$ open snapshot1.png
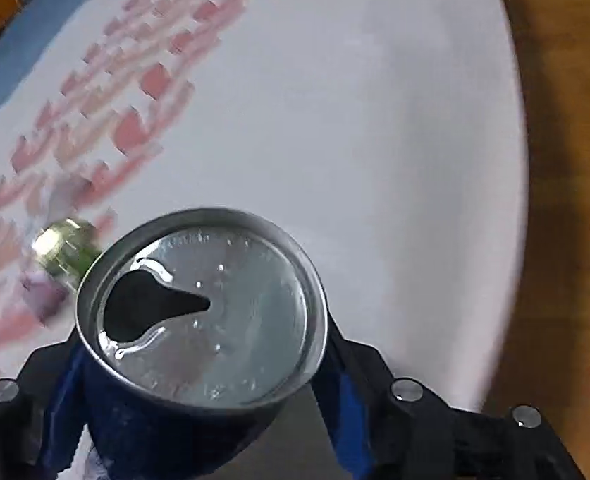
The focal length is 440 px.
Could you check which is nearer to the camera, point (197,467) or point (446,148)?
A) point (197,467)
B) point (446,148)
A
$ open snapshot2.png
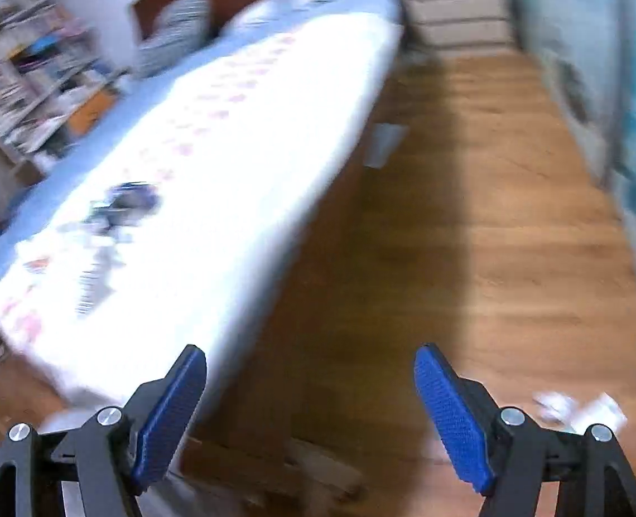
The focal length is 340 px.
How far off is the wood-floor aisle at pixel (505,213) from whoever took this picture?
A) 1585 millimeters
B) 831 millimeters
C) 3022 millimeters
B
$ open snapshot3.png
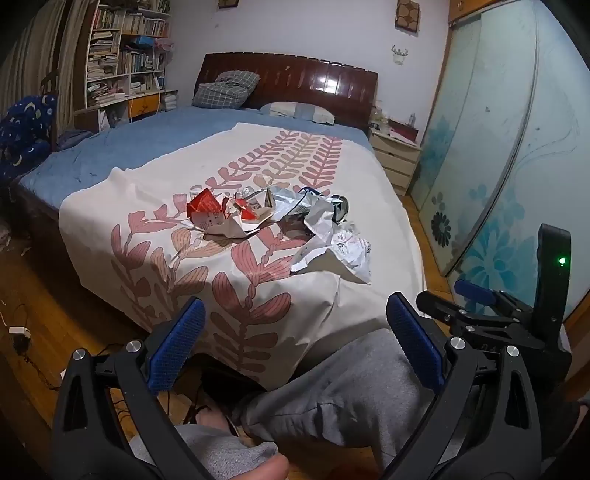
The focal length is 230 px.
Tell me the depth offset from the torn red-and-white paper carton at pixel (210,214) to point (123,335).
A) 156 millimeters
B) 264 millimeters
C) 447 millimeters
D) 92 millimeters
B
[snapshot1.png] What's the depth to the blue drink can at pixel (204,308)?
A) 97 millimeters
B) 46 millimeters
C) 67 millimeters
A
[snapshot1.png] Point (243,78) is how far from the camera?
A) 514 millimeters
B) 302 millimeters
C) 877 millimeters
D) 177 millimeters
B
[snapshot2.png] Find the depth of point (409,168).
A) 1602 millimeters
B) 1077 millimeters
B
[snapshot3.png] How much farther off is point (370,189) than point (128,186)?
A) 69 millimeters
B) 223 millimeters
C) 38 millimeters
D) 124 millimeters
B
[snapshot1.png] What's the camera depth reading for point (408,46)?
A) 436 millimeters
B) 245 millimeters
B
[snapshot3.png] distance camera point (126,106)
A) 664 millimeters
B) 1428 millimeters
B
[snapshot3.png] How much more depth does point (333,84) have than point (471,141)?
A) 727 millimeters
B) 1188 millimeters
A
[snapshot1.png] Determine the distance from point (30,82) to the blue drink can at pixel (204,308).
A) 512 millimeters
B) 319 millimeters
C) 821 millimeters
C
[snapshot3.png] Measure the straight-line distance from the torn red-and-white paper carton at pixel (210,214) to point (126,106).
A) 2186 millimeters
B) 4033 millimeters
A
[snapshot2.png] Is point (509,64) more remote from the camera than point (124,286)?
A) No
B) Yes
B
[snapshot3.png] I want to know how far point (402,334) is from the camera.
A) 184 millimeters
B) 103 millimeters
B
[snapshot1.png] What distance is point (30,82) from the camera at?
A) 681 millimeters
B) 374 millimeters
A
